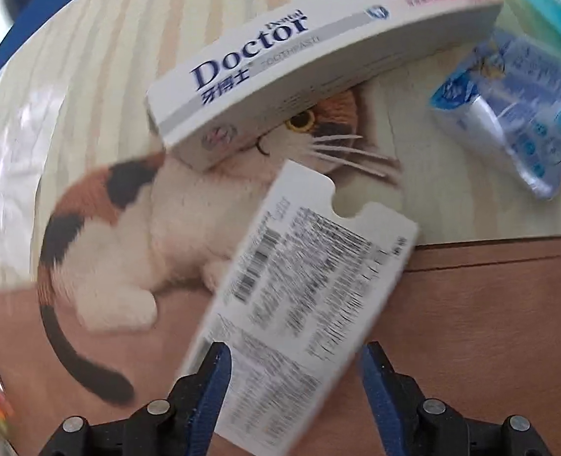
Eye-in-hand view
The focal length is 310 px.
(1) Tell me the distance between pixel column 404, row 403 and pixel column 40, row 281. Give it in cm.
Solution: 32.3 centimeters.
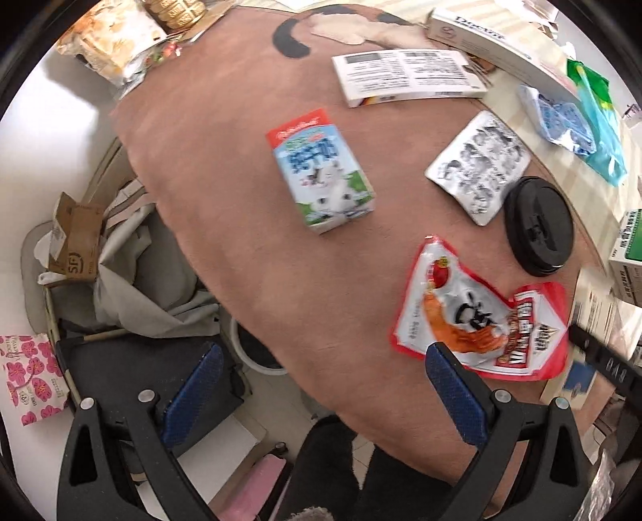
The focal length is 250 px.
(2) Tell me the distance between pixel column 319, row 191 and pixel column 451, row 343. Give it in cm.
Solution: 14.5 centimeters.
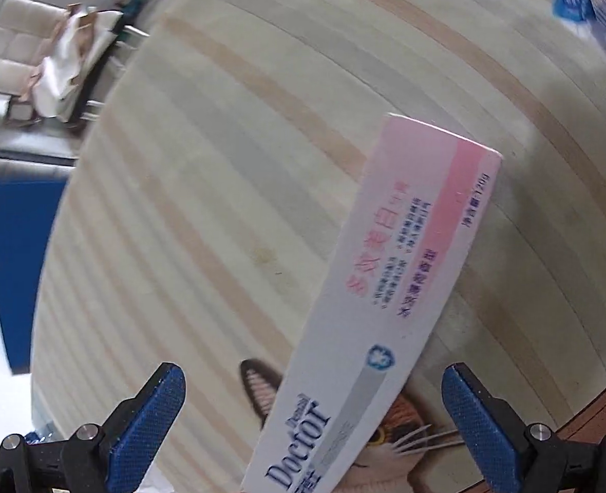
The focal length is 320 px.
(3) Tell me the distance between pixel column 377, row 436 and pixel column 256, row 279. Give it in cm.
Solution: 10.4 centimeters.
